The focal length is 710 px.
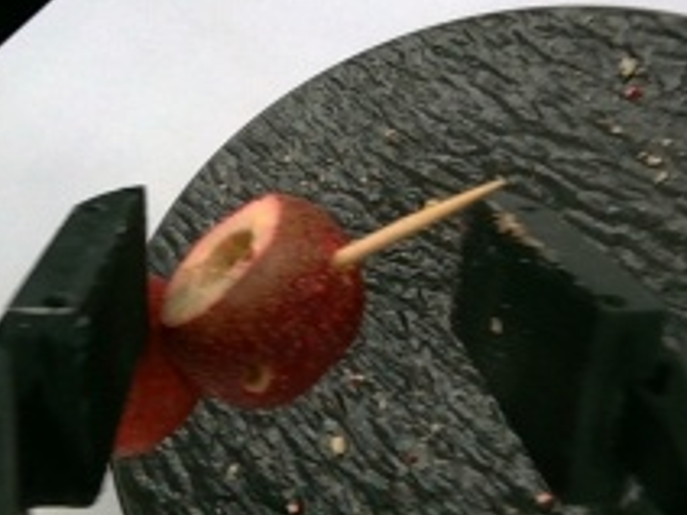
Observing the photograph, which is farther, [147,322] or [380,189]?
[380,189]

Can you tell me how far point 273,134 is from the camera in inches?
10.03

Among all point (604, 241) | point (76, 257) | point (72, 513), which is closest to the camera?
point (76, 257)

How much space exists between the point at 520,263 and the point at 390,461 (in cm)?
10.1

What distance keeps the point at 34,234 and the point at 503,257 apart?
0.911ft

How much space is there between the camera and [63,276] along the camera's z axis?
3.02 inches

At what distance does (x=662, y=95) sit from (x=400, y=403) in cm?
11.3

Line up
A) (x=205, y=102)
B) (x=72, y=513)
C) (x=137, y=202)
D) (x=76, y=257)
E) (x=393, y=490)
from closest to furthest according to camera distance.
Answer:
(x=76, y=257) < (x=137, y=202) < (x=393, y=490) < (x=72, y=513) < (x=205, y=102)

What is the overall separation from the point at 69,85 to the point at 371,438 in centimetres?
31.1

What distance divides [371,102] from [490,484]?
5.34 inches

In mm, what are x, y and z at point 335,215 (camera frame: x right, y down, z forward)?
(-3, -14, 234)

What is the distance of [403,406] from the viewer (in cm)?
18.7

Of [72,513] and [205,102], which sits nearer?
[72,513]

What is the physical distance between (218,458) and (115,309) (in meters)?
0.12

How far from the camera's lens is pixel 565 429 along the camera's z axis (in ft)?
0.28

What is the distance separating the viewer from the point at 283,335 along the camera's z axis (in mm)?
96

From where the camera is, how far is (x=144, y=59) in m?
0.38

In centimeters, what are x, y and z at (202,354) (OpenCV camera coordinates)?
(-2.1, 1.4, 10.2)

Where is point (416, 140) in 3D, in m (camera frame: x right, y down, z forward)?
(0.023, -0.039, 0.237)

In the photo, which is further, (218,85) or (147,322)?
(218,85)

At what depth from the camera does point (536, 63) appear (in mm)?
231

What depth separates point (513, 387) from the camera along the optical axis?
0.10 metres

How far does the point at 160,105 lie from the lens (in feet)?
1.12
